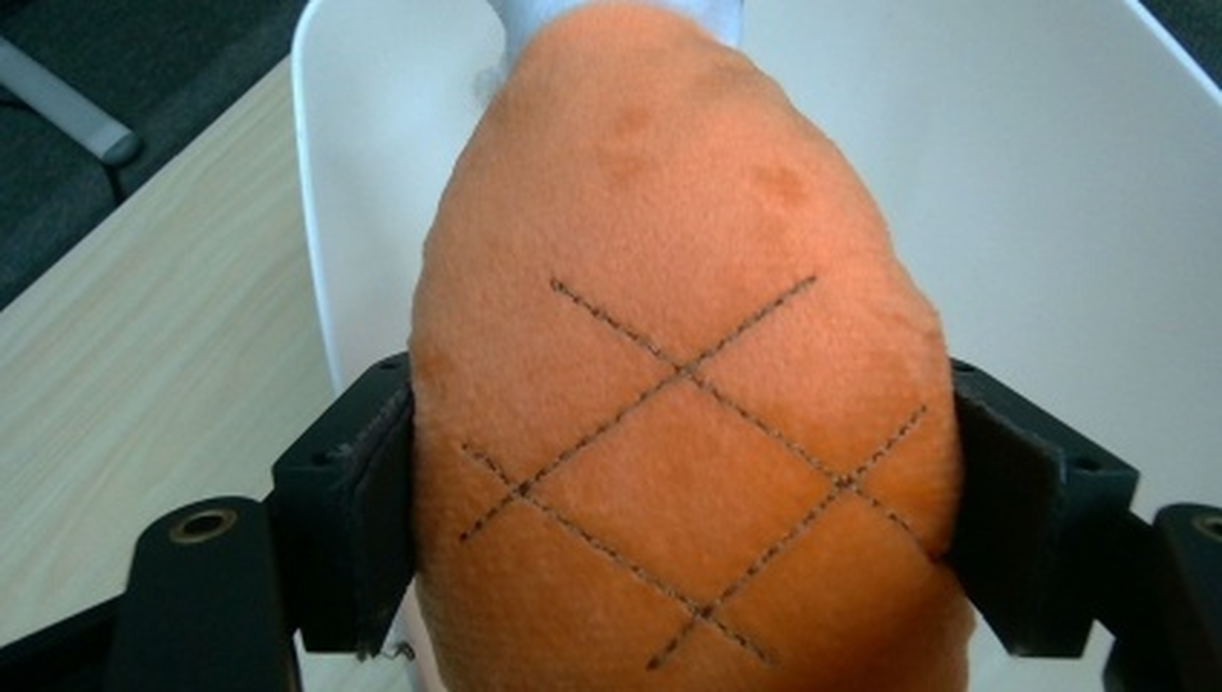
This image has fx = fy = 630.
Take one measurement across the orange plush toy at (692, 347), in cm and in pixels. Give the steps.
Actual span: about 6.3 cm
Endpoints: (410, 347), (943, 347)
Apparent span = 943 - 410 = 533 px
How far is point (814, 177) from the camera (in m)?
0.070
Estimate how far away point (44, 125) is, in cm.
117.0
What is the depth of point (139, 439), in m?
0.263
